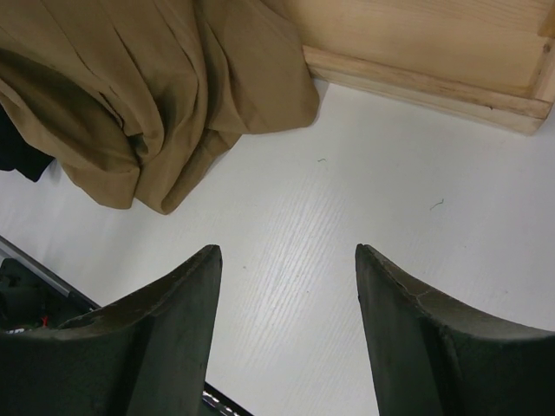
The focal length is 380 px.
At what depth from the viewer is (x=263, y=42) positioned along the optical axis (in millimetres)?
419

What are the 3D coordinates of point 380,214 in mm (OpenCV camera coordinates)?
(112, 7, 404)

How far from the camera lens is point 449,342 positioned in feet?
0.199

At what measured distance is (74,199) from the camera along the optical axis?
58.4 centimetres

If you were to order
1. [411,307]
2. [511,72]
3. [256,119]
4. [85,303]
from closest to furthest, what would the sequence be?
[411,307] < [511,72] < [256,119] < [85,303]

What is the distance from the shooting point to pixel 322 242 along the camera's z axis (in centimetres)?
42.6

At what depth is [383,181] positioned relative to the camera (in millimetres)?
406

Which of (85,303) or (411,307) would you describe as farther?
(85,303)

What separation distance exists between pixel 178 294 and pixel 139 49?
0.394 meters

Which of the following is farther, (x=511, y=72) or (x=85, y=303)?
(x=85, y=303)

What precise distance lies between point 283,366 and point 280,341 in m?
0.027

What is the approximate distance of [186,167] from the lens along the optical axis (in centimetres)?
49.9

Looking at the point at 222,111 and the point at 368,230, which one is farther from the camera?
the point at 222,111

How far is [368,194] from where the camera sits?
0.411 meters

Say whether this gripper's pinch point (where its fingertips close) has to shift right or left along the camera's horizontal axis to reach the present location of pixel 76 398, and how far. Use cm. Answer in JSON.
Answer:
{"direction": "left", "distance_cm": 3.4}

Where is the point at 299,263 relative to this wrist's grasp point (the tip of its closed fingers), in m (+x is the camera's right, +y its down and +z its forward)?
(0.022, 0.048, 0.285)

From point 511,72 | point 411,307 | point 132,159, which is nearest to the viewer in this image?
point 411,307

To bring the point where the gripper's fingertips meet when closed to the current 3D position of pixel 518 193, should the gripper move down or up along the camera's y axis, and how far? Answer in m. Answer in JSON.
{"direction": "up", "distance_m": 0.031}

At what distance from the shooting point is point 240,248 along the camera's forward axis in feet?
1.528

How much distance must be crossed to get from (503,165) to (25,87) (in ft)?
1.630

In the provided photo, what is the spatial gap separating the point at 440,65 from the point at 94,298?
0.543 metres

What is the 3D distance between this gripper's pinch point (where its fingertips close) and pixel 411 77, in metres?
0.279

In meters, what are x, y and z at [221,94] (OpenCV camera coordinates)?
(-0.066, -0.135, 0.447)

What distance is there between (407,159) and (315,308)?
19.3 cm

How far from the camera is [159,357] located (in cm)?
8.1

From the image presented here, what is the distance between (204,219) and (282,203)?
110 millimetres

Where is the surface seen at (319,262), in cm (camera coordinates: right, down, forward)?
(4.8, 6.2, 42.5)
